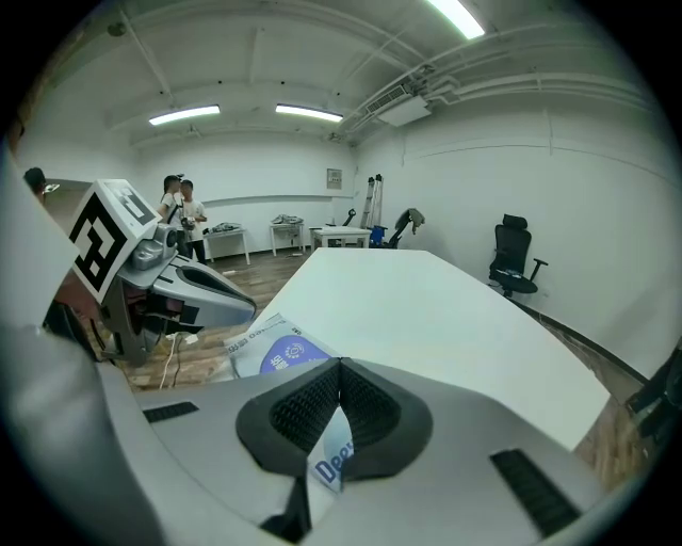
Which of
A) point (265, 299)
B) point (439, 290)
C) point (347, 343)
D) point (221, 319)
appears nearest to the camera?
point (221, 319)

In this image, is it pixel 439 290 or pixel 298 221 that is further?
pixel 298 221

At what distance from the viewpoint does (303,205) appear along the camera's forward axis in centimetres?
396.5

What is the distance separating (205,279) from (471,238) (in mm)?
2955

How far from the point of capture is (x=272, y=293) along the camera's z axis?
80.37 inches

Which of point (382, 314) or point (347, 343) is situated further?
point (382, 314)

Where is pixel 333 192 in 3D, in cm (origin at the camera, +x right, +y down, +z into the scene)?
(-22.9, -238.2, 419.2)

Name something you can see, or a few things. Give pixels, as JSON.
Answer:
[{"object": "pack", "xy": [272, 352]}]

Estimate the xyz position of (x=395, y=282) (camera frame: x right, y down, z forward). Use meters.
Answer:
(0.163, 0.015, 0.462)

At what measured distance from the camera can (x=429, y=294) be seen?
391 millimetres

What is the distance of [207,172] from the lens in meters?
2.583

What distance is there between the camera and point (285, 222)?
3638 millimetres

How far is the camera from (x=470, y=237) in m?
2.063

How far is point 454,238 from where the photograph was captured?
2314mm

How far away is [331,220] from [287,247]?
4.648 feet

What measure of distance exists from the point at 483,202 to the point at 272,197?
14.028 feet

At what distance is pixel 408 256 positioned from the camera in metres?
0.740

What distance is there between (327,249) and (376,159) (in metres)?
3.988
